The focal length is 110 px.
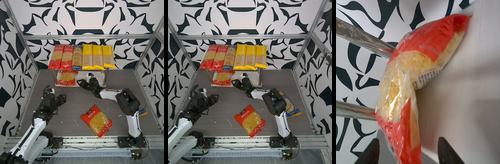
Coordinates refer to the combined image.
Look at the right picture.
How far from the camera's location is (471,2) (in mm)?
275

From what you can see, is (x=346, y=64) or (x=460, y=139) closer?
(x=460, y=139)

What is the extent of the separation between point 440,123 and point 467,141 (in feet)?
0.13

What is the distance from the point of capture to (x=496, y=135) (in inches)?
3.87

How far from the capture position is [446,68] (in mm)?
166

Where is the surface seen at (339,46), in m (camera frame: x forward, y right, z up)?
(0.494, -0.368, 0.157)

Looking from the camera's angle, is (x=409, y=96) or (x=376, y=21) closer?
(x=409, y=96)

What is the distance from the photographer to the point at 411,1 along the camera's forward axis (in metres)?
0.30

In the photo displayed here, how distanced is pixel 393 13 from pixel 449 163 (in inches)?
15.51

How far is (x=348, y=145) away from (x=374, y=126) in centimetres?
12.6

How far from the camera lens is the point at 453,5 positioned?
0.29m

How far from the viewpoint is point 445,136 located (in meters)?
0.14

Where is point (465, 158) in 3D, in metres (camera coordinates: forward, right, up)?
(0.113, 0.045, -0.069)

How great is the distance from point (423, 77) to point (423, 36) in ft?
0.16

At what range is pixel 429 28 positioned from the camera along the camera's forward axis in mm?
149

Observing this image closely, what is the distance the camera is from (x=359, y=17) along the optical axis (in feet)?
1.30

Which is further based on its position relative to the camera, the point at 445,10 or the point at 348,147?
the point at 348,147
